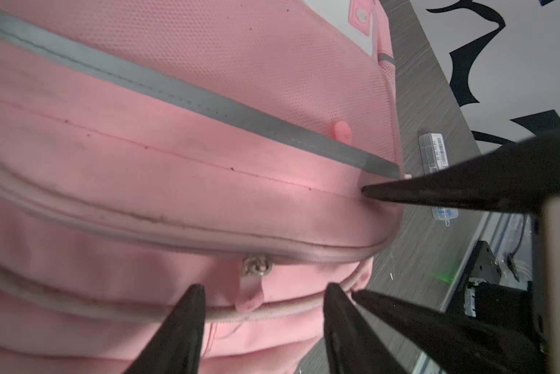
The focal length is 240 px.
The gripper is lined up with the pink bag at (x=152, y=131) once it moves 39 mm left and 56 mm up.
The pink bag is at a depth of 91 mm.
